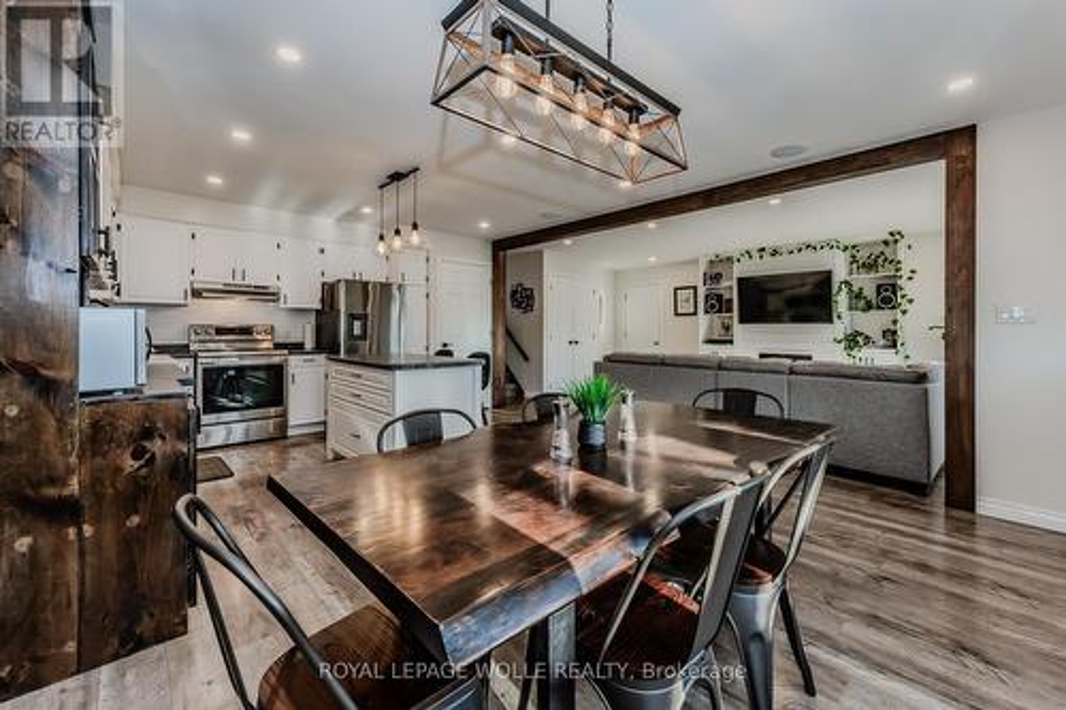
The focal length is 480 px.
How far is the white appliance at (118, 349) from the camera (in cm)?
179.4
